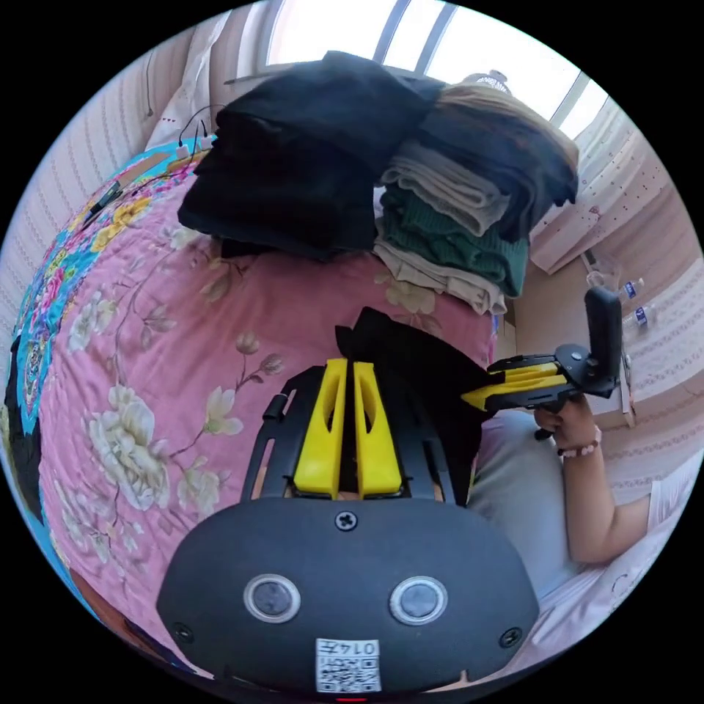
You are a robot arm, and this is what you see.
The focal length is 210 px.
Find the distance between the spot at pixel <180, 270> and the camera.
259 millimetres
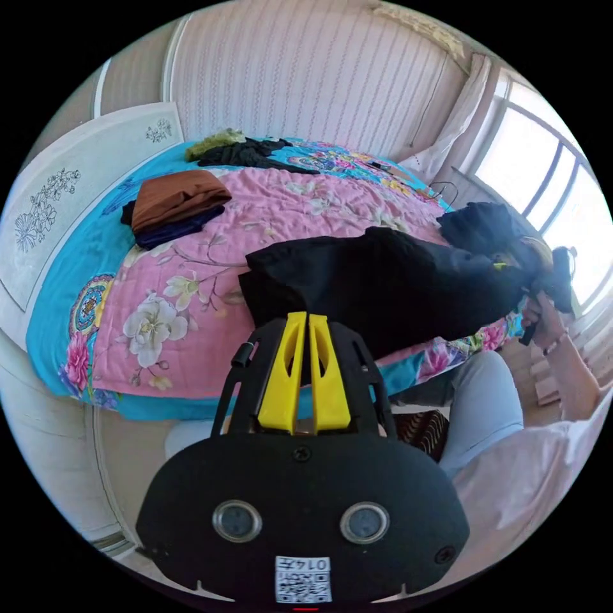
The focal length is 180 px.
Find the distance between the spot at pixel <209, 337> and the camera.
282 millimetres
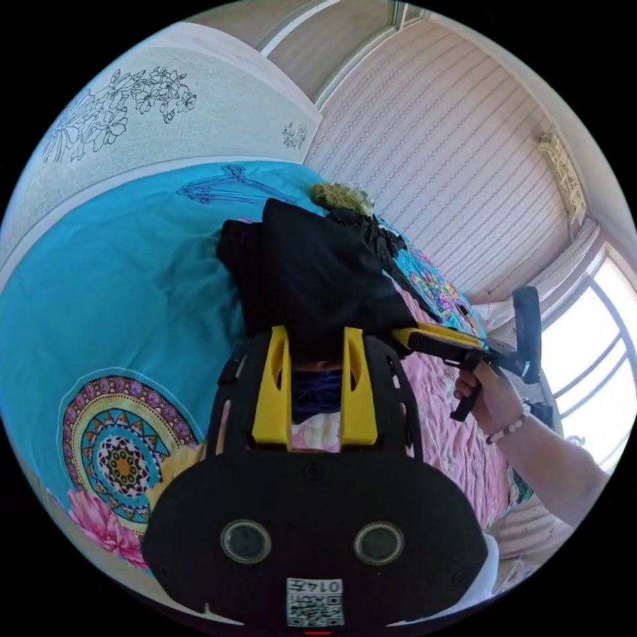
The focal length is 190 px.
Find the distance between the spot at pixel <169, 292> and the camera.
232 millimetres
